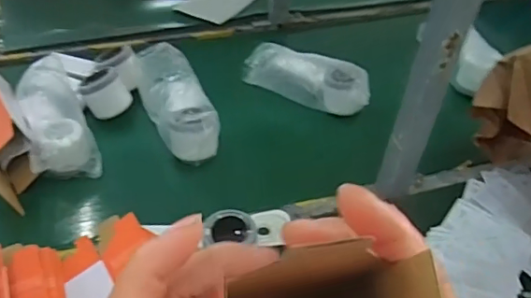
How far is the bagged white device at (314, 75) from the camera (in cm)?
78.6
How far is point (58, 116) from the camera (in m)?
0.680
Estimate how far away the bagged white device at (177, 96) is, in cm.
73.6
